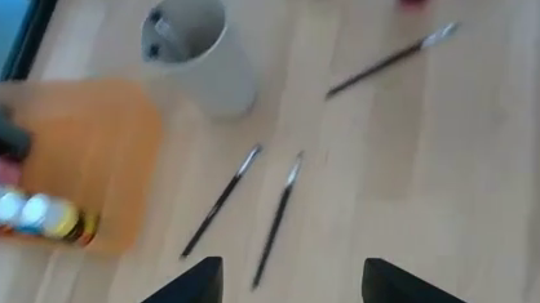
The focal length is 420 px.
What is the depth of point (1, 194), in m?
0.411
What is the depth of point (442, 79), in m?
0.398
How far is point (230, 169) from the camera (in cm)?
44.1
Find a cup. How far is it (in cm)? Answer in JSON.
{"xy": [190, 44], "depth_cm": 40.5}
